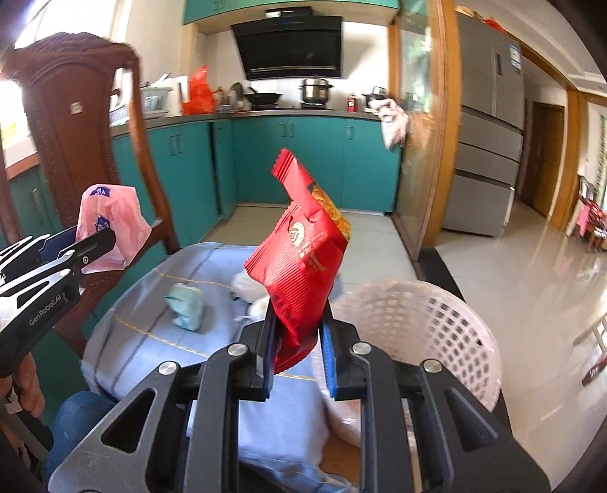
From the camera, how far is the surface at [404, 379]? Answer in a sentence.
Its depth is about 6.2 cm.

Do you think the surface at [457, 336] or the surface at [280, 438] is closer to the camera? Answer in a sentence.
It looks like the surface at [280, 438] is nearer.

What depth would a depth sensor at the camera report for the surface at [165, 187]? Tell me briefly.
Close to 92.2 cm.

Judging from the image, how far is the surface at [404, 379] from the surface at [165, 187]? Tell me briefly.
roughly 112.6 cm

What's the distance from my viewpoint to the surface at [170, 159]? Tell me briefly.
92.6 cm.

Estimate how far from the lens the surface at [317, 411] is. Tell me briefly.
About 22.9 cm from the camera.

